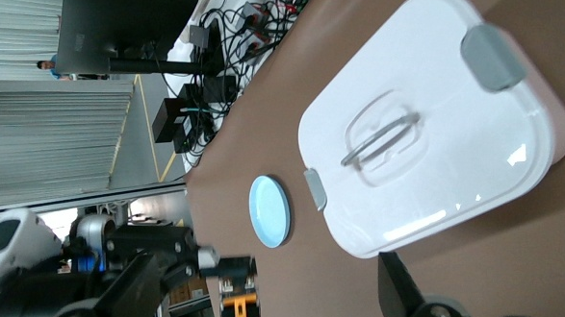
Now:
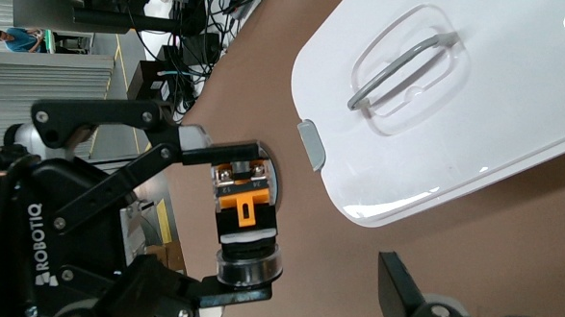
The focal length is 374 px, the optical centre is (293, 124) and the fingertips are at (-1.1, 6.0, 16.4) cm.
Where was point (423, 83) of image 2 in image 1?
[397, 148]
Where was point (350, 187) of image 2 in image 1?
[346, 225]
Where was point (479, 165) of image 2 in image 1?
[437, 214]
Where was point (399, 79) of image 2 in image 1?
[380, 143]
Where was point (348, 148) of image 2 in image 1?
[344, 194]
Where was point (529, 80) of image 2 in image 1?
[467, 154]
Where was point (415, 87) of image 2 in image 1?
[391, 151]
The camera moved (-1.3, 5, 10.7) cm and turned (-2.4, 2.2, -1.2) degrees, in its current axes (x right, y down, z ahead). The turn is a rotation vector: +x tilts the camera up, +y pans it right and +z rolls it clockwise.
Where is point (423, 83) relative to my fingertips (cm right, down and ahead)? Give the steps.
In image 1: (397, 148)
Lens distortion: small
With the camera's turn undone = (397, 148) rotated by (2.4, -2.2, 1.2) degrees = (381, 134)
Disparity in y = 134 - 83 = 51 px
Pixels from centre = 134 - 124 = 10 px
Depth = (focal length * move down - pixels from centre * move ahead) / disparity = (374 * 5 - 10 * 10.7) / 51 = (1870 - 107) / 51 = 1763 / 51 = 34.6 cm
Right of the camera ≈ 12.1 cm
Down from the camera ≈ -3.9 cm
From the fingertips = (right, down, depth) - fingertips = (12.1, -3.9, 34.6) - (-1.1, 6.0, 16.4) = (13.2, -9.9, 18.2) cm
Between the fingers? no
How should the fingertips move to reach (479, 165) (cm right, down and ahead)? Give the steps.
In image 1: (437, 214)
Lens distortion: small
With the camera's turn undone = (437, 214) rotated by (2.4, -2.2, 1.2) degrees = (418, 199)
Disparity in x = 418 - 479 = -61 px
Pixels from centre = 418 - 293 = 125 px
Depth = (focal length * move right - pixels from centre * move ahead) / disparity = (374 * (-1.3) - 125 * 10.7) / (-61) = (-486.2 - 1337.5) / (-61) = -1823.7 / (-61) = 29.9 cm
Right of the camera ≈ 15.0 cm
Down from the camera ≈ 3.3 cm
From the fingertips = (right, down, depth) - fingertips = (15.0, 3.3, 29.9) - (-1.1, 6.0, 16.4) = (16.1, -2.7, 13.5) cm
Between the fingers? no
